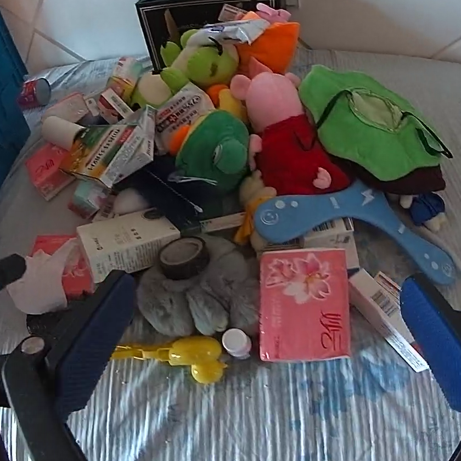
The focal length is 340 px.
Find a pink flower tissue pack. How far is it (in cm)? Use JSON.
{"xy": [303, 285], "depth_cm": 32.5}
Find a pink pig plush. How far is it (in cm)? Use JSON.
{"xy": [288, 156], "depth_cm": 40.0}
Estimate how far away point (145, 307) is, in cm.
32.7
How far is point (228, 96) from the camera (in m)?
0.462
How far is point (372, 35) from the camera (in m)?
0.686
